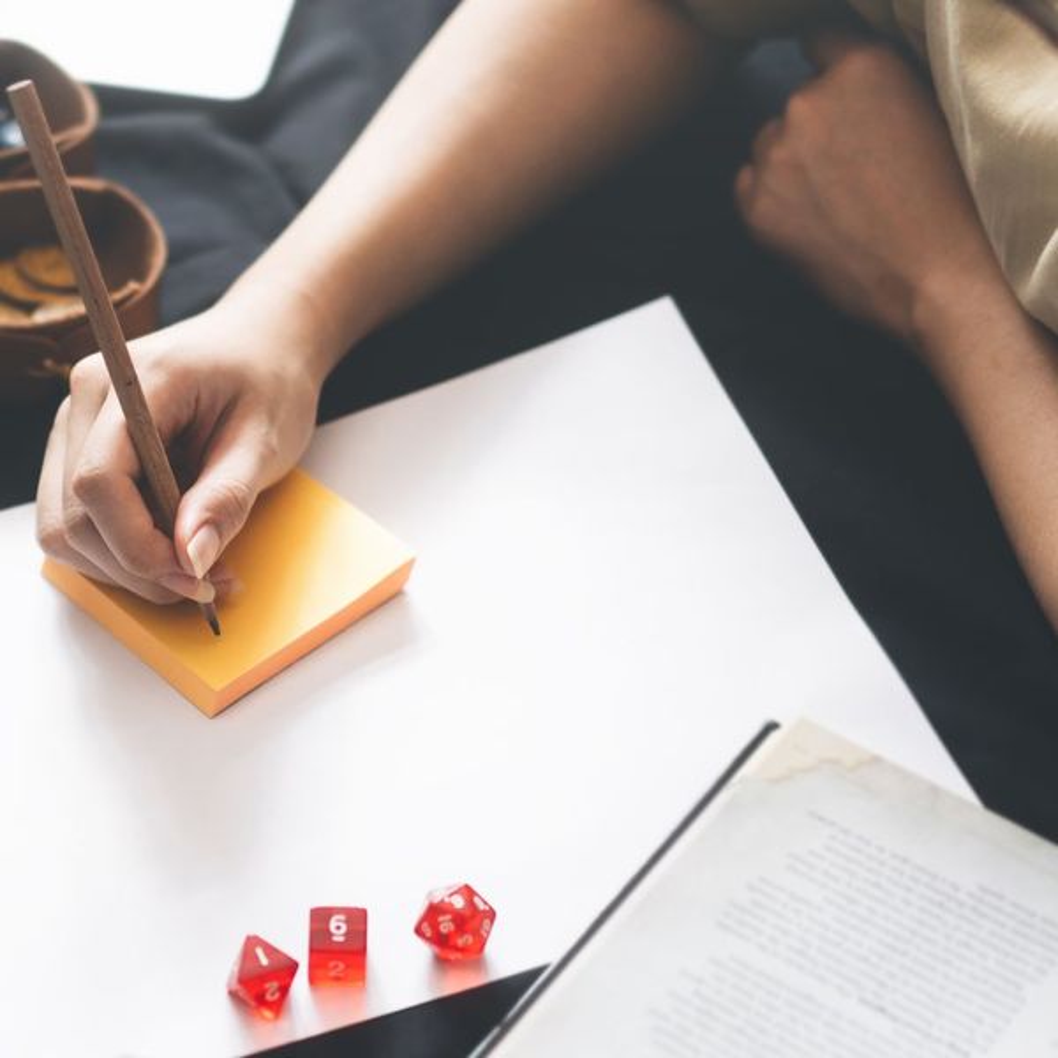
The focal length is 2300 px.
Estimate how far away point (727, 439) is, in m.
0.694
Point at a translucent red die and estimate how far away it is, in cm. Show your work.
Location: (455, 923)
Opposite edges: (417, 935), (491, 907)
Span in the image = √((491 - 417)² + (935 - 907)²) = 79 px
True span ≈ 2.0 cm
Depth = focal length · true span / span in the image = 2300 · 2.0 / 79 = 58.2 cm
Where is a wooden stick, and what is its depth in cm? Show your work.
Location: (97, 309)
Opposite edges: (18, 81), (214, 632)
Span in the image = √((214 - 18)² + (632 - 81)²) = 585 px
True span ≈ 14.5 cm
Depth = focal length · true span / span in the image = 2300 · 14.5 / 585 = 57.0 cm
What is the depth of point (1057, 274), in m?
0.633
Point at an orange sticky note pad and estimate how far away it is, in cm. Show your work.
Location: (274, 602)
Opposite edges: (129, 648), (397, 542)
Span in the image = √((397 - 129)² + (648 - 542)²) = 288 px
True span ≈ 8.1 cm
Depth = focal length · true span / span in the image = 2300 · 8.1 / 288 = 64.7 cm
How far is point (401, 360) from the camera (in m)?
0.730
